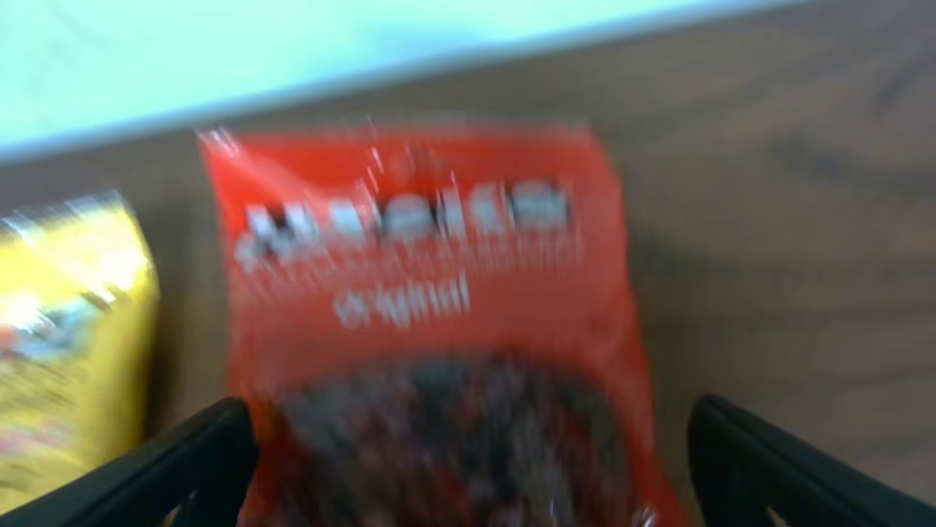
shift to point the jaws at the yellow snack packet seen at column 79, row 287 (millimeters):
left: 102 and up: 13
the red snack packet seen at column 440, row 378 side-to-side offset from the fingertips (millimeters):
left: 5
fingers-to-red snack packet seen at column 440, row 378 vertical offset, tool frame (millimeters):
up: 6
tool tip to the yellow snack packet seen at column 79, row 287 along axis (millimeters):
37
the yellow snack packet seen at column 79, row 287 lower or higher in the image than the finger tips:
higher
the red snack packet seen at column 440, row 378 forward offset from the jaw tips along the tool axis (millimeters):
11
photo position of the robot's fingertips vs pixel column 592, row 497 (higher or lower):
higher
